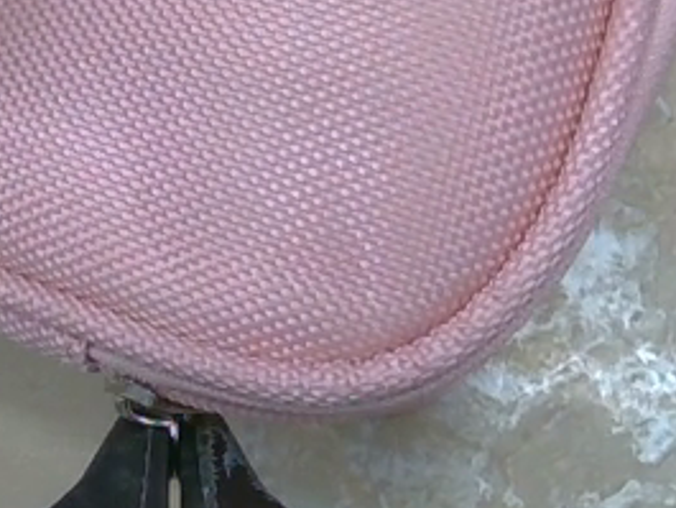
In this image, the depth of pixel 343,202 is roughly 0.11 m.
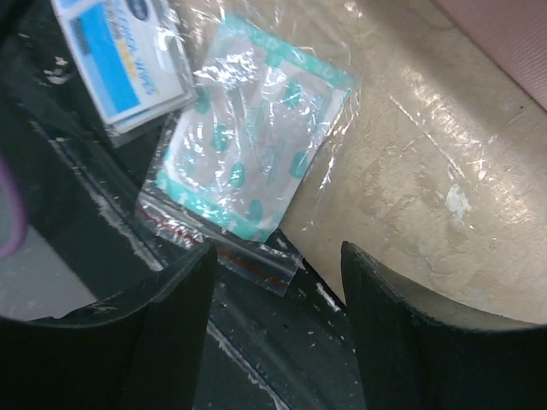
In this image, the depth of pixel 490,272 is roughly 0.15 m.
